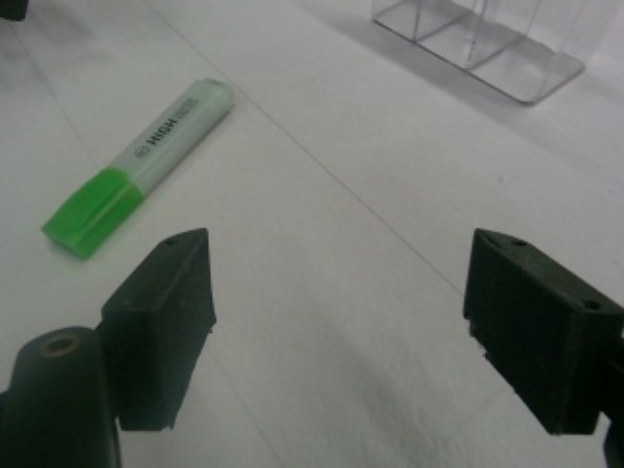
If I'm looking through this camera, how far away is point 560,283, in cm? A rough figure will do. Approximately 8 centimetres.
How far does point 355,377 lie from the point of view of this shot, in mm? Approximately 154 millimetres.
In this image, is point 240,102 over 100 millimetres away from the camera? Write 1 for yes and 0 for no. 1
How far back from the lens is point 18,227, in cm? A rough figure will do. Approximately 20 centimetres.
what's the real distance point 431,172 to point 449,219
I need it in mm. Approximately 29 millimetres.
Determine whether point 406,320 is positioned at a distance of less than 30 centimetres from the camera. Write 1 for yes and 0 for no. 1
